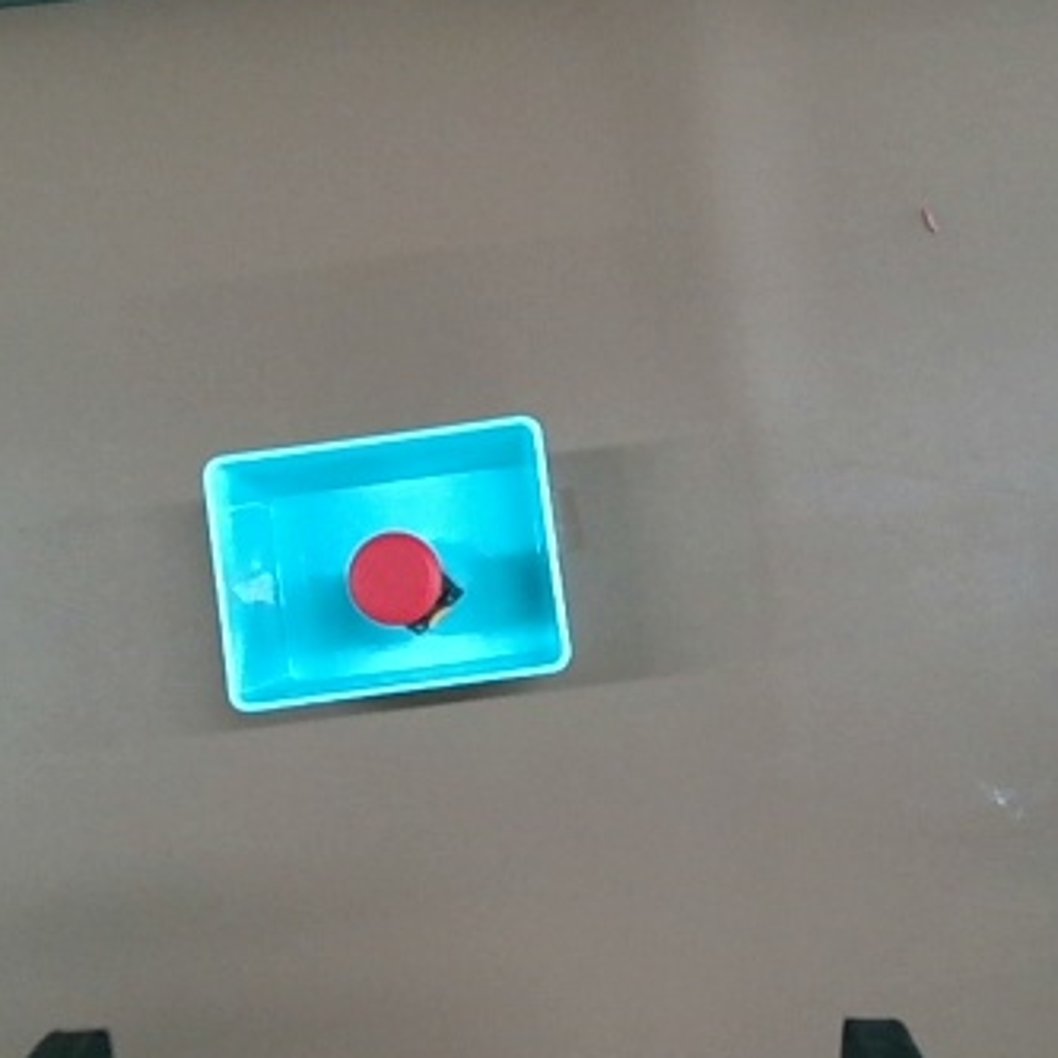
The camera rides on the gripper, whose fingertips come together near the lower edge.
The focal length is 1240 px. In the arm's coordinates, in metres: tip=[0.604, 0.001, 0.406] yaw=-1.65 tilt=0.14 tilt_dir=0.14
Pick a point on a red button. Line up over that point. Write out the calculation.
Red button: at (395, 576)
Spot straight below the gripper: (571, 761)
Offset right in the picture ≈ -0.069 m
Offset up in the picture ≈ 0.085 m
Picture right, in the arm's axes = (cos(yaw), sin(yaw)) = (cos(-1.65), sin(-1.65)) = (-0.079, -0.997)
Picture up, in the arm's axes = (-sin(yaw), cos(yaw)) = (0.997, -0.079)
Move = offset right × picture right + offset up × picture up = -0.069 × (-0.079, -0.997) + 0.085 × (0.997, -0.079) = (0.090, 0.062) m
New position = tip + move = (0.604, 0.001) + (0.090, 0.062) = (0.694, 0.063) m
Distance to move = √(0.090² + 0.062²) = 0.109 m
Lined up before the move (within 0.02 m)? 0.109 ≥ 0.02, so no
